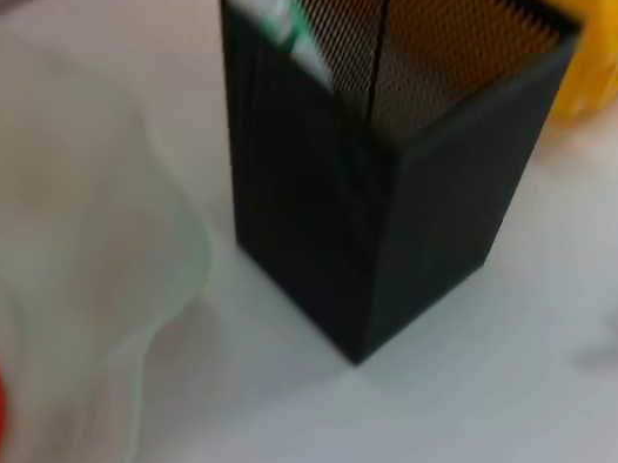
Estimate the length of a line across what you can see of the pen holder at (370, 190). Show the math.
True size: about 9.7 cm
Opposite edges: (232, 170), (523, 170)
Apparent size = 523 - 232 = 291 px
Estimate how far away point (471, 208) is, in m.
0.228
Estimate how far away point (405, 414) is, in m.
0.246
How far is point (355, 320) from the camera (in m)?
0.232
